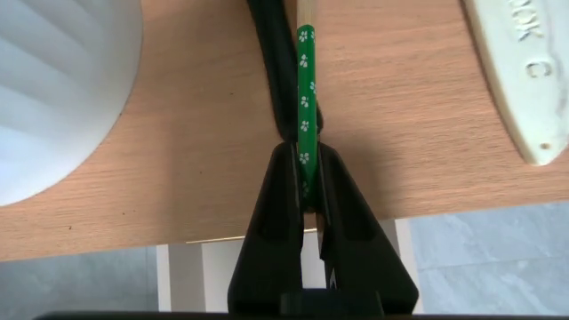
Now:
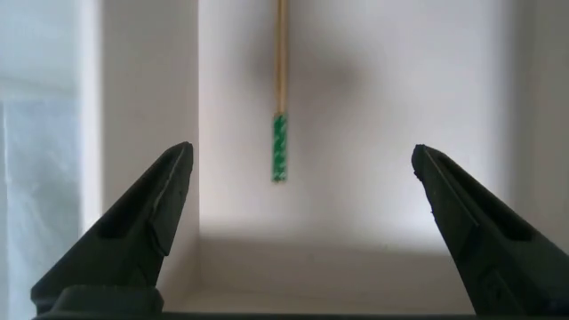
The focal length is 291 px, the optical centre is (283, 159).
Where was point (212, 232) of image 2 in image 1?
out of view
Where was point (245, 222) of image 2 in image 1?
out of view
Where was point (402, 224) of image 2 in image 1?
out of view
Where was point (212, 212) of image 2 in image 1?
out of view
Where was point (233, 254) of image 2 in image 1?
out of view
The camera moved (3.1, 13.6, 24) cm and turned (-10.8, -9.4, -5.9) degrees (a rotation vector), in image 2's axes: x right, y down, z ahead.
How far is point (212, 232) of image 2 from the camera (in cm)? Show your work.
Same point in image 1: out of view, so can't triangulate
Estimated depth ≈ 34.3 cm
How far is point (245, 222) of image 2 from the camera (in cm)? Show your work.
Same point in image 1: out of view, so can't triangulate
Estimated depth ≈ 33.5 cm
